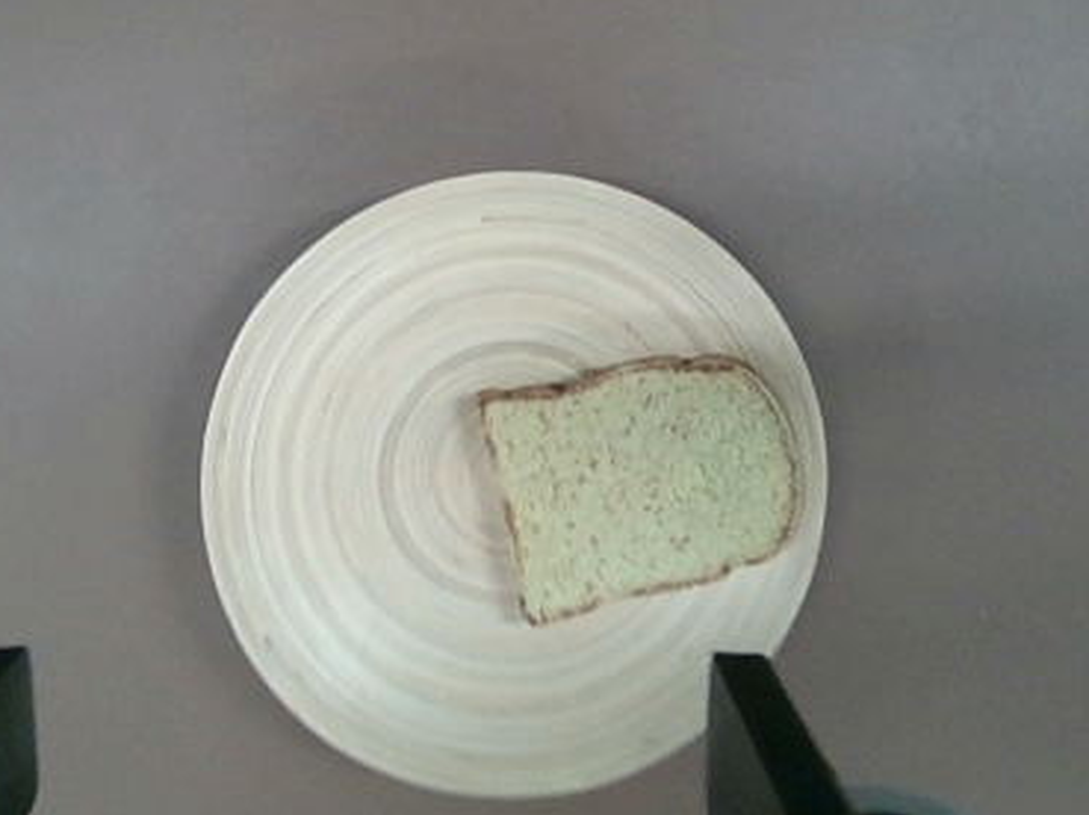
What's smaller in real life, the slice or the plate near (358, 541)?
a: the plate
b: the slice
=> b: the slice
If the plate near (358, 541) were picked up and set down at the slice, which way would it have moved across the image: left or right?
a: left
b: right
=> b: right
